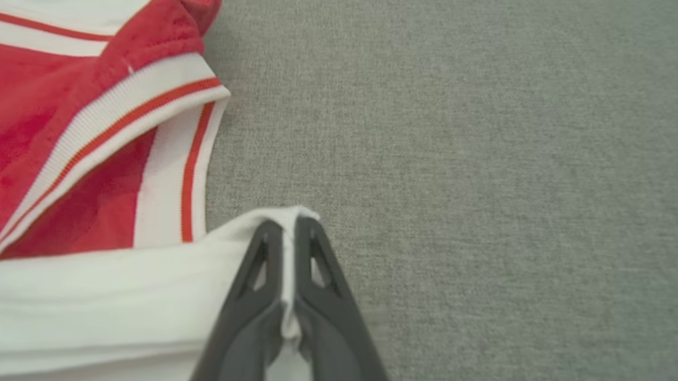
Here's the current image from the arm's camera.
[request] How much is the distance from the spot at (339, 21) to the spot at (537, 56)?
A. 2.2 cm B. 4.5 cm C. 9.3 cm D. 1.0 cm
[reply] C
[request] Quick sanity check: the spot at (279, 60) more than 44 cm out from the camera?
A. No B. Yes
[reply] A
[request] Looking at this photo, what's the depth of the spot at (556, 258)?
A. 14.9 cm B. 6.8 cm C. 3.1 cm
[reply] A
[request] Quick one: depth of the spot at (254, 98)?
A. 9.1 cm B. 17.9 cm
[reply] B
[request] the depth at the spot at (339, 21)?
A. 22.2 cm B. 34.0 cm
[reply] A
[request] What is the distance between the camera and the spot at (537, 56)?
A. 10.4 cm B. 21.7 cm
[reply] B
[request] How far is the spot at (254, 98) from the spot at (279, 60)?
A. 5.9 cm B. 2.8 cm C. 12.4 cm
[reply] B
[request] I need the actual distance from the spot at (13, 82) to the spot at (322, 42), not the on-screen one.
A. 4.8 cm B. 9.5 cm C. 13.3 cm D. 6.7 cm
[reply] C
